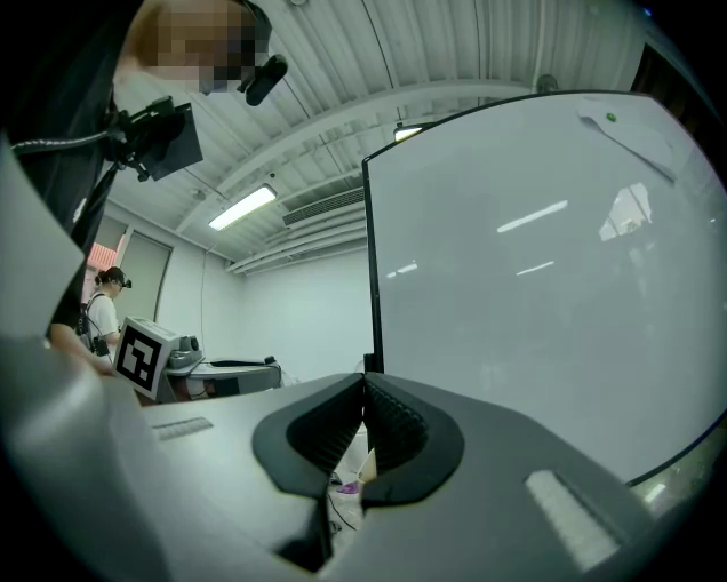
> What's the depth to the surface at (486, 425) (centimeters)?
4.5 centimeters, roughly.
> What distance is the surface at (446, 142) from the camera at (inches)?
It's about 12.5 inches away.
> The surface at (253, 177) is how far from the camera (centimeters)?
The camera is 156.9 centimeters from the surface at (253, 177).
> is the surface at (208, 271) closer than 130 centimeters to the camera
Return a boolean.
false
